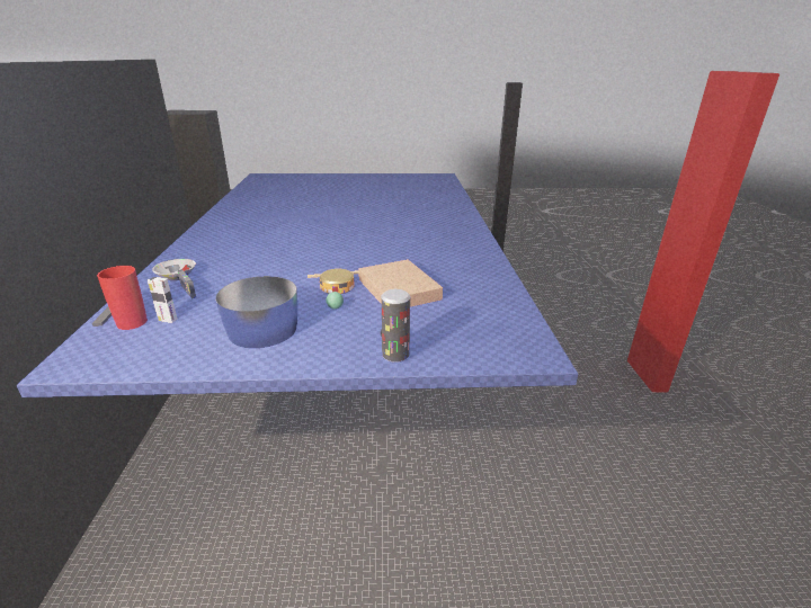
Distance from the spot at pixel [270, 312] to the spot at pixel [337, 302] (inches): 7 inches
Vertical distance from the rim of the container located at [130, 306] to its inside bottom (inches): 5 inches
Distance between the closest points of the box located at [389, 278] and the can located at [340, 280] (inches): 1 inch
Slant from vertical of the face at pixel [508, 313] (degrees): 90°
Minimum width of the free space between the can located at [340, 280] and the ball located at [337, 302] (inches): 2 inches
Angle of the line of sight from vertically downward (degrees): 62°
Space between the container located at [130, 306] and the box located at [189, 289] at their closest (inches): 4 inches
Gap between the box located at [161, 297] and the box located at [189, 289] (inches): 4 inches
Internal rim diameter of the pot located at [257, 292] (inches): 6 inches
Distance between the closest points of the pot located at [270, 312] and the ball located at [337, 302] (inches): 3 inches
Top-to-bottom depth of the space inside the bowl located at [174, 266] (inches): 1 inch
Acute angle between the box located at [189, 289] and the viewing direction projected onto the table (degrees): 38°
